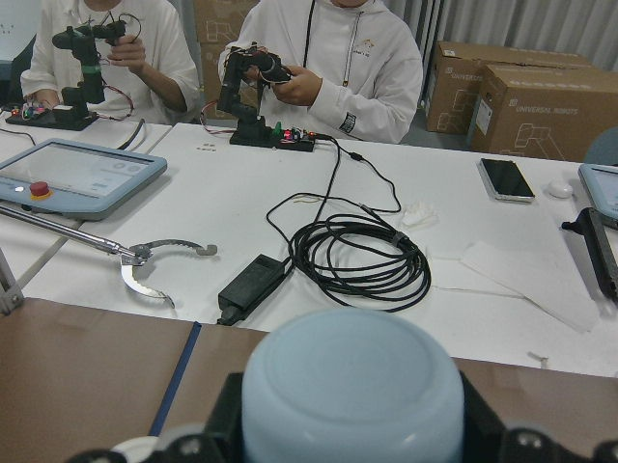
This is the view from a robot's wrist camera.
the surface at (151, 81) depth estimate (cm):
128.4
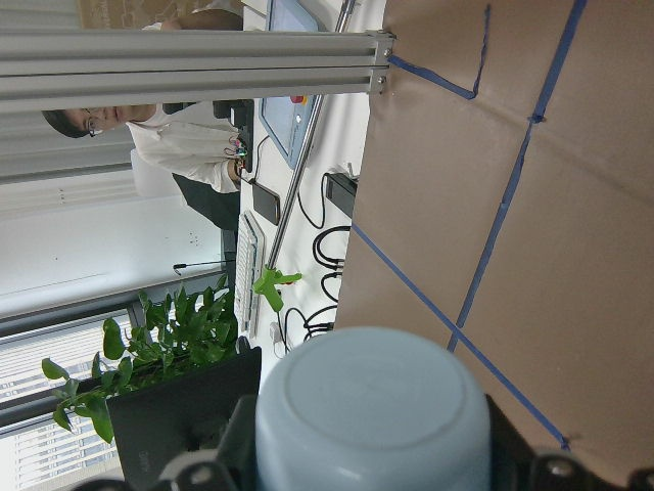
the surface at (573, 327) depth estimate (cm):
40.9
